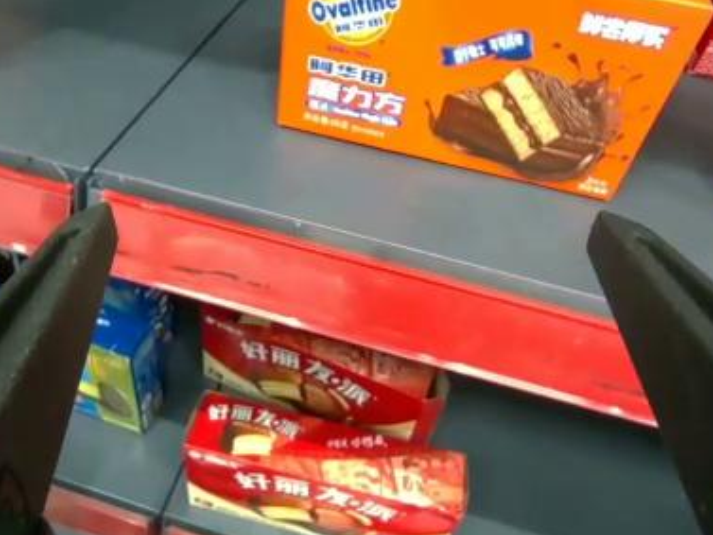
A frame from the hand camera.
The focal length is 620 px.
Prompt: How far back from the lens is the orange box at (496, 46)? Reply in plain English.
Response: Maybe 0.283 m.

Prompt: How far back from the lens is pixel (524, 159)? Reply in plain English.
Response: Close to 0.323 m.

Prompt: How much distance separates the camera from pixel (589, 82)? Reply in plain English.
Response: About 0.289 m.

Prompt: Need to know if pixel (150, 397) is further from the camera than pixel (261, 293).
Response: Yes.

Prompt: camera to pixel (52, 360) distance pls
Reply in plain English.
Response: Close to 0.090 m.

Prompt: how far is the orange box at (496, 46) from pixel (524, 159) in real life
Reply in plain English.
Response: It's about 0.065 m.

